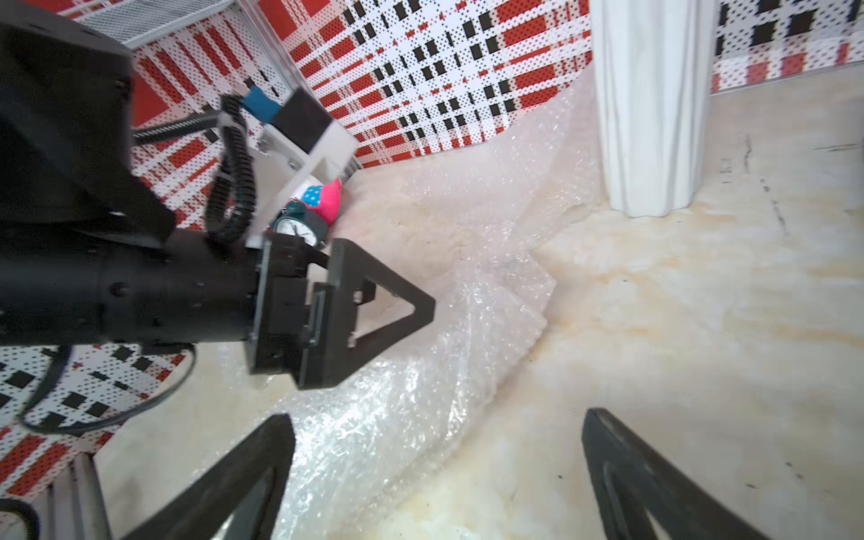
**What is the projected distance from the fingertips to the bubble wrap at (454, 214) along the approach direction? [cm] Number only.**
41.0

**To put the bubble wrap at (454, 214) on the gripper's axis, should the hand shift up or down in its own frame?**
down

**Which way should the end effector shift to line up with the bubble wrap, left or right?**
right

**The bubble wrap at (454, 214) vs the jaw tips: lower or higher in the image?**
higher

